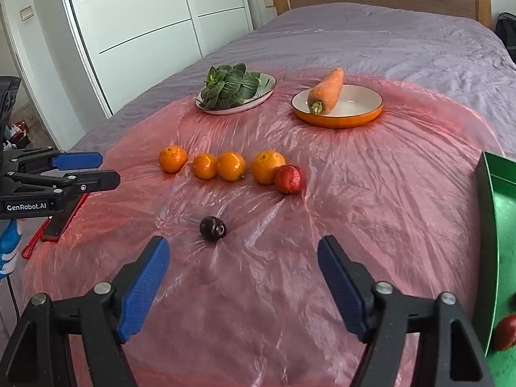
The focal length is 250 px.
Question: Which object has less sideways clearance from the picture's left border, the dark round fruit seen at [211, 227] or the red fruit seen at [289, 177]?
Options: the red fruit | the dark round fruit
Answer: the dark round fruit

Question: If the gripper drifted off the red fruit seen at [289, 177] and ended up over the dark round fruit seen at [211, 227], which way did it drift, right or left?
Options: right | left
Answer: left

